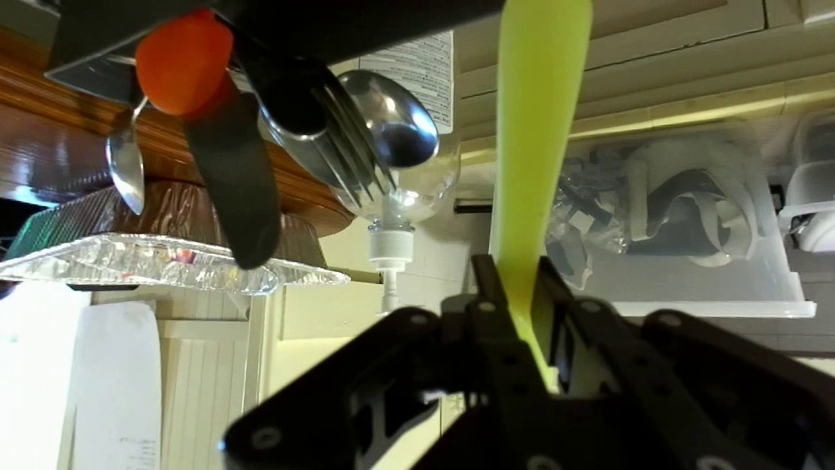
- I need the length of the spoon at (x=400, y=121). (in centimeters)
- I'd put the spoon at (x=400, y=121) at 4.6 centimeters.
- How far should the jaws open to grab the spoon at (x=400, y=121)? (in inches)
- 1.0 inches or so.
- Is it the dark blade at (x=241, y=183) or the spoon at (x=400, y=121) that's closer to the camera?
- The dark blade sits closer.
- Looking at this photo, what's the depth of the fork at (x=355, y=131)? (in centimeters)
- 20.1 centimeters, roughly.
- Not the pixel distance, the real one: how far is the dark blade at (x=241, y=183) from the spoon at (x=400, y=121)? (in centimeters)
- ~8.9 centimeters
